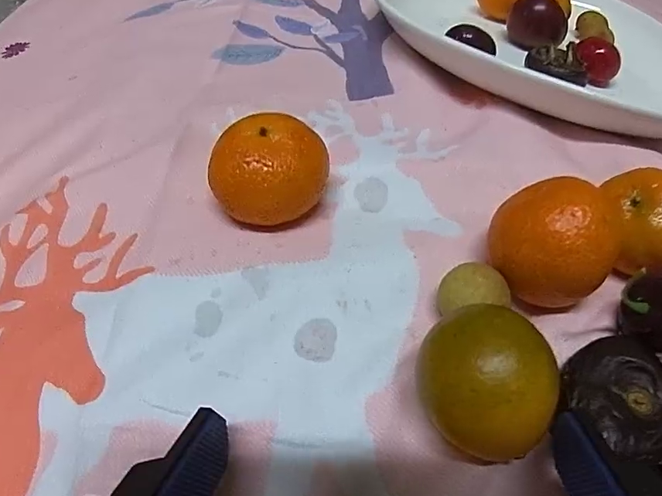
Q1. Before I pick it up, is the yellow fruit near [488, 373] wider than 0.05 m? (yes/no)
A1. No

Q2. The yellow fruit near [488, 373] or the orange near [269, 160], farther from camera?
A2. The orange

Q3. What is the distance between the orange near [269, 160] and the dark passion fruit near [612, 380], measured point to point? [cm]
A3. 12.7 cm

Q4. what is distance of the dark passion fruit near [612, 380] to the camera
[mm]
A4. 120 mm

